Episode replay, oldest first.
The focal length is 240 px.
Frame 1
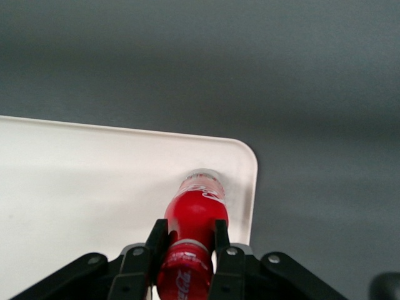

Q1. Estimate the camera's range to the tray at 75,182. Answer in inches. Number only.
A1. 12.2

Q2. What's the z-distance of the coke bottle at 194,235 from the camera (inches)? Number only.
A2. 5.7

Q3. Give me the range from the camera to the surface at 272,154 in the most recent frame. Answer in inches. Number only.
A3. 12.0

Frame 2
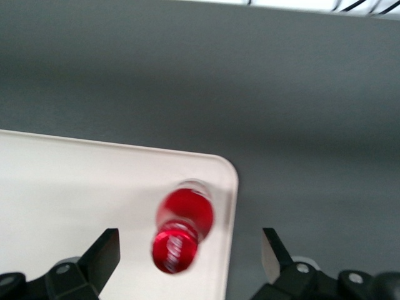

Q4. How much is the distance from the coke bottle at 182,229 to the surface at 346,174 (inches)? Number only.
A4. 11.1

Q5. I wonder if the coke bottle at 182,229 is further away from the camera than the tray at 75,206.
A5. No

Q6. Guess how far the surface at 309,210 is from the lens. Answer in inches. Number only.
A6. 12.8

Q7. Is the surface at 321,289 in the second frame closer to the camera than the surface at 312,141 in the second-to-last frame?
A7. Yes

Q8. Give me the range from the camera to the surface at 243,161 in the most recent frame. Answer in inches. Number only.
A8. 12.9

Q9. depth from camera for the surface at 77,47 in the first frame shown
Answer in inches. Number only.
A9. 12.1

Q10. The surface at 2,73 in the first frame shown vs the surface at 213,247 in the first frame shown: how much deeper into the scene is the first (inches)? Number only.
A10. 6.8

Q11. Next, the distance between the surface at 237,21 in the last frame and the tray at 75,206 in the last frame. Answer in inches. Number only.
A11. 13.3

